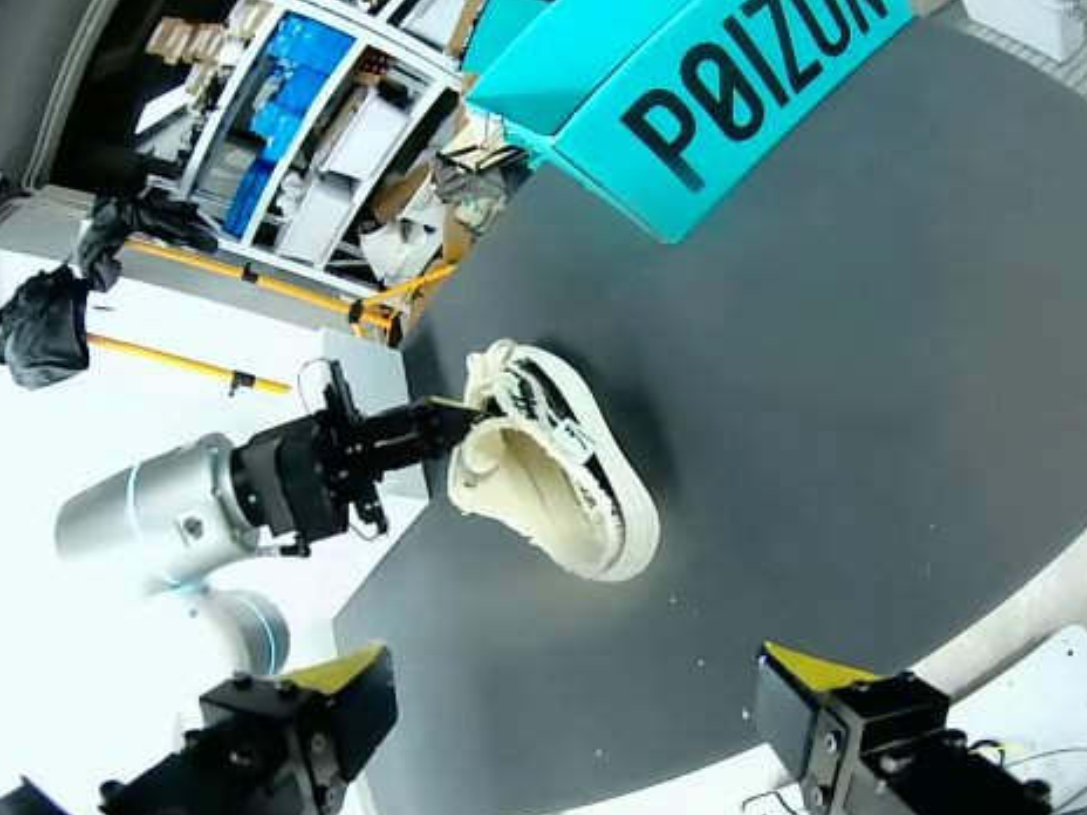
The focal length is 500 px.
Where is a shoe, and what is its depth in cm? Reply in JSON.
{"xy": [539, 469], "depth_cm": 38.5}
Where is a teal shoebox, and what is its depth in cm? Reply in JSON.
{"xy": [603, 90], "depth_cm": 25.7}
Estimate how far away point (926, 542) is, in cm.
23.2
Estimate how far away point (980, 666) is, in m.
0.652
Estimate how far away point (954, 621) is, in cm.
21.2
